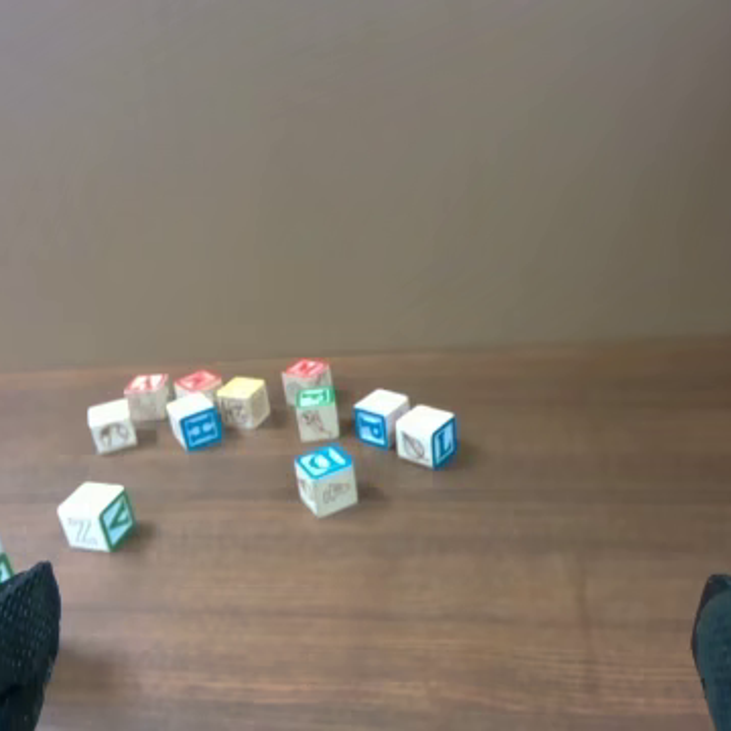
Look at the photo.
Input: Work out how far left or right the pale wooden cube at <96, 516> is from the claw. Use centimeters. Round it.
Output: left: 17
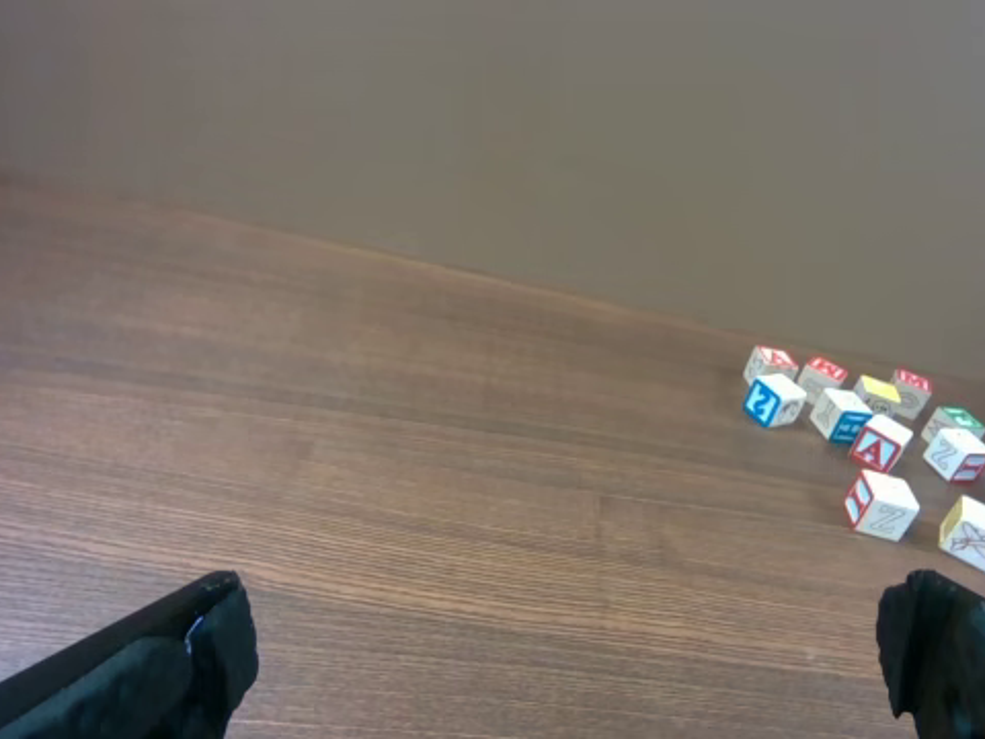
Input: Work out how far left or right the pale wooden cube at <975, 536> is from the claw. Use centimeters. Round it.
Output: right: 25
